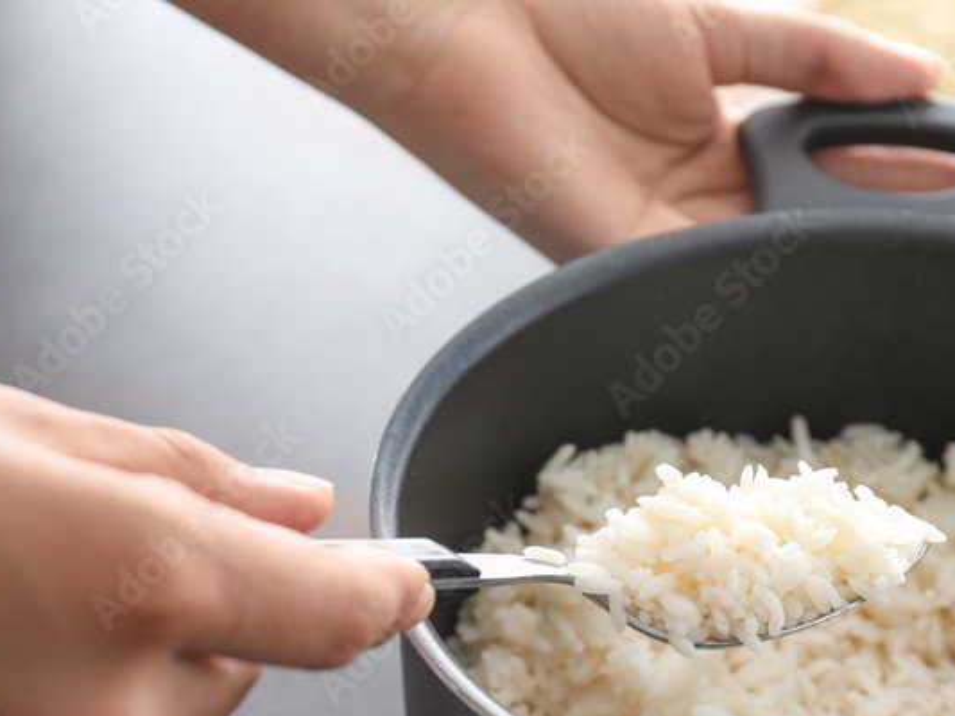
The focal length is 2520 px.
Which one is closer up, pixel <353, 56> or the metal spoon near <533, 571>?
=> metal spoon near <533, 571>
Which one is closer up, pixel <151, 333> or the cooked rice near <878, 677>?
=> cooked rice near <878, 677>
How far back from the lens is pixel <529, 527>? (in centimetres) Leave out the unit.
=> 65.0
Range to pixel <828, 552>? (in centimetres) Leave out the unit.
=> 58.0
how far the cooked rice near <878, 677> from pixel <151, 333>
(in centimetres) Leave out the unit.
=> 33.1
